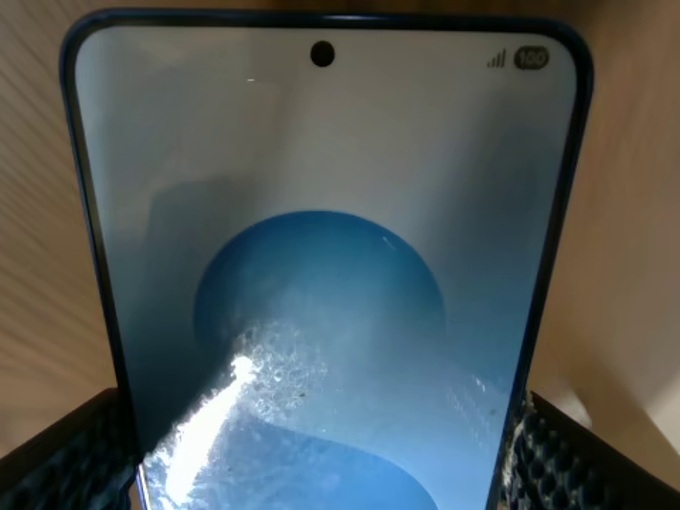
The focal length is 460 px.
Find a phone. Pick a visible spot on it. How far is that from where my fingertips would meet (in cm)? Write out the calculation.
Where the fingertips would meet: pixel (319, 418), depth ≈ 9.5 cm
Phone: pixel (325, 155), depth ≈ 7.0 cm
Forward = object depth − fingertip depth = 7.0 − 9.5 = -2.5 cm
Right of the fingertips ≈ 0.1 cm
Down from the fingertips ≈ -4.9 cm
Distance = √(forward² + right² + down²) = √((-2.5)² + 0.1² + (-4.9)²) = 5.5 cm
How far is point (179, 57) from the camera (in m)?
0.066
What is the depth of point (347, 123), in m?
0.069
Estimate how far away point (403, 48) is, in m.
0.065
